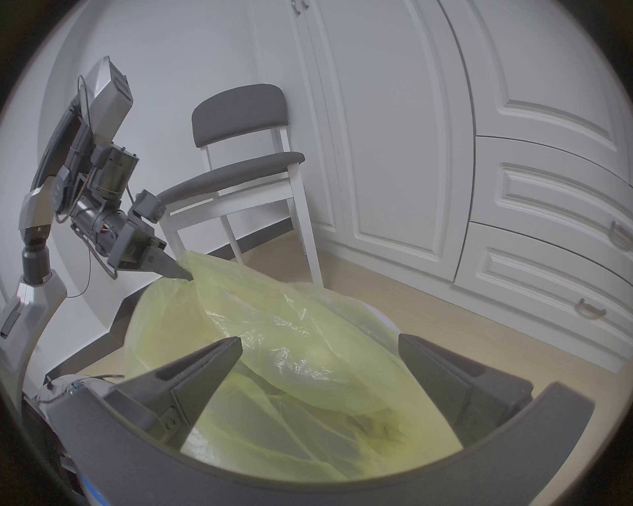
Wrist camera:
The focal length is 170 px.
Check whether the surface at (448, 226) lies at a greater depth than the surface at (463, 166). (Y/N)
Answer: Y
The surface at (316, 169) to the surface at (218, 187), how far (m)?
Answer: Approx. 0.406 m
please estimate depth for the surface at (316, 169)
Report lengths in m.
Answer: Approx. 0.608 m
